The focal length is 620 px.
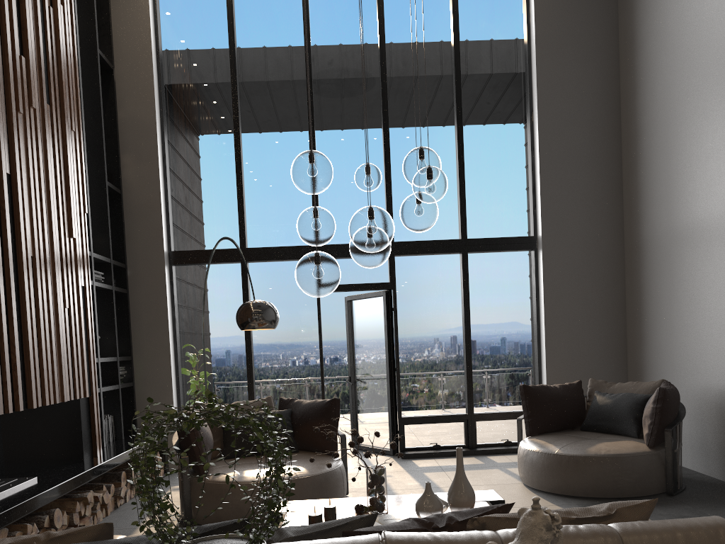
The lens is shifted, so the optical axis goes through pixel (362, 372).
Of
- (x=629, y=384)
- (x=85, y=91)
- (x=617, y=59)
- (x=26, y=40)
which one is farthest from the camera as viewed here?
(x=617, y=59)

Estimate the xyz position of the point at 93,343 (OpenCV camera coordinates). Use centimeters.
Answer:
(-239, -26, 550)

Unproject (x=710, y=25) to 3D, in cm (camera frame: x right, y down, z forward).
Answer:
(299, -299, 533)

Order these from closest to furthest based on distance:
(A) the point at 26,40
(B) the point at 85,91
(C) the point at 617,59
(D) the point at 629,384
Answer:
(A) the point at 26,40 < (D) the point at 629,384 < (B) the point at 85,91 < (C) the point at 617,59

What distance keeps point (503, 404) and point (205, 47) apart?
5.42 m

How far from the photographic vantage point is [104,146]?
6.43 meters

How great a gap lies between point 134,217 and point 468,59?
4250 mm

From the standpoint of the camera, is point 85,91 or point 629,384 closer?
point 629,384

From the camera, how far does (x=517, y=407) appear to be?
7.44 meters

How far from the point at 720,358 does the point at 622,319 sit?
182 cm

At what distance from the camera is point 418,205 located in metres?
3.67

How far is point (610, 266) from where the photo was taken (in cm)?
713

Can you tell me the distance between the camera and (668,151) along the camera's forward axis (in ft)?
20.0

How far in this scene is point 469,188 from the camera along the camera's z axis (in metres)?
7.30

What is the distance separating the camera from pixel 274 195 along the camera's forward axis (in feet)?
23.7

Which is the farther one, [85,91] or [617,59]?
[617,59]

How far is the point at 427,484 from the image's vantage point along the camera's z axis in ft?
11.1

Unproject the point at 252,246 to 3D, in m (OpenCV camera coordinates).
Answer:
(-1.29, -1.48, 7.25)

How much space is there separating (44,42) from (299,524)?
4.28m

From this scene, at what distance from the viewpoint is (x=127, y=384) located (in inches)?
268

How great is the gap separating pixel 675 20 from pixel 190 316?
19.1 feet

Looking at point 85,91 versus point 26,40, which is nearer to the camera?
point 26,40

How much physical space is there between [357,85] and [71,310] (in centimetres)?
424
